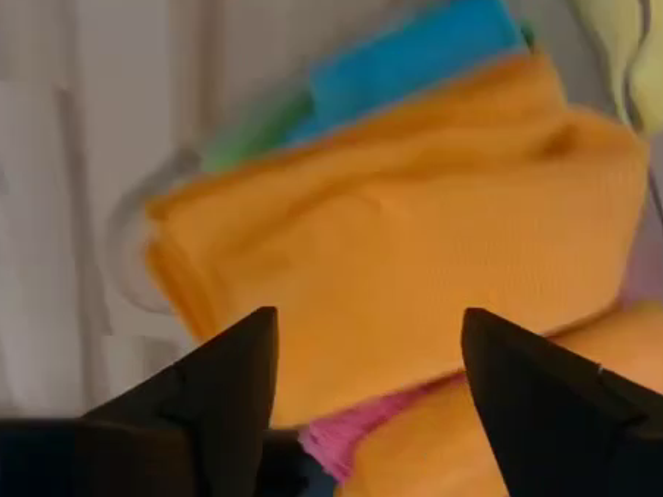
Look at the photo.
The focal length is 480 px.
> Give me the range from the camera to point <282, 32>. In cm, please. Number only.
20.8
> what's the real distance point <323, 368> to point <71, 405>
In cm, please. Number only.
22.2
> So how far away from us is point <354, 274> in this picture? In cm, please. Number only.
19.3
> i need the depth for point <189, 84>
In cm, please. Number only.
21.8
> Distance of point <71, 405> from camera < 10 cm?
No
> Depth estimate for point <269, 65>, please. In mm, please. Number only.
215
